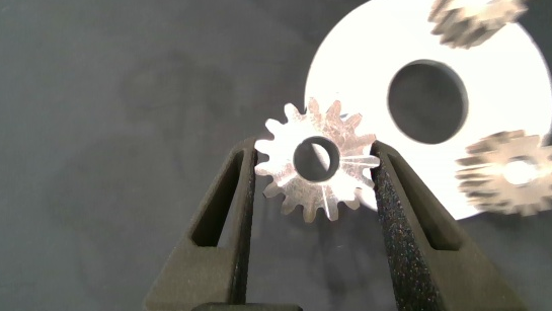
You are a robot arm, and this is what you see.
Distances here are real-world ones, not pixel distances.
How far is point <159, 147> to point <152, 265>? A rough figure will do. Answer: The actual distance between point <159, 147> and point <152, 265> is close to 7 centimeters.
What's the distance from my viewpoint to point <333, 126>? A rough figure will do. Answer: The camera's distance to point <333, 126> comes out to 11 centimeters.
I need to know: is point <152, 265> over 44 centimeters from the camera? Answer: No
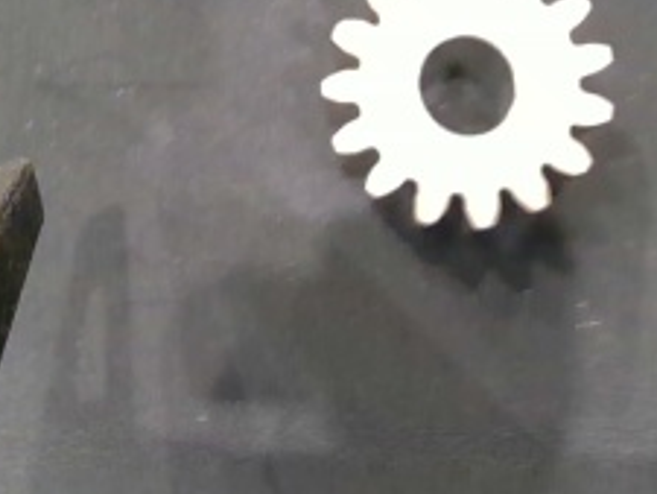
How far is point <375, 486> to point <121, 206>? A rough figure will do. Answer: The actual distance between point <375, 486> and point <121, 206> is close to 7 centimeters.
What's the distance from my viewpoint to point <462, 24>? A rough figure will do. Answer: The camera's distance to point <462, 24> comes out to 14 centimeters.
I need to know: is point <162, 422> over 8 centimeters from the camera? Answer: Yes
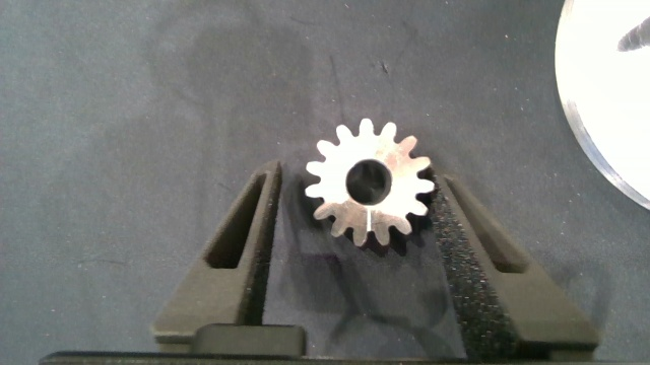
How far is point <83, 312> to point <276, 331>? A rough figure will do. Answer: The actual distance between point <83, 312> and point <276, 331> is close to 13 centimeters.
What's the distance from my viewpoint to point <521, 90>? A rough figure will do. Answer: The camera's distance to point <521, 90> comes out to 13 centimeters.
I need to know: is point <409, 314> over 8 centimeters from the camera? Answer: Yes
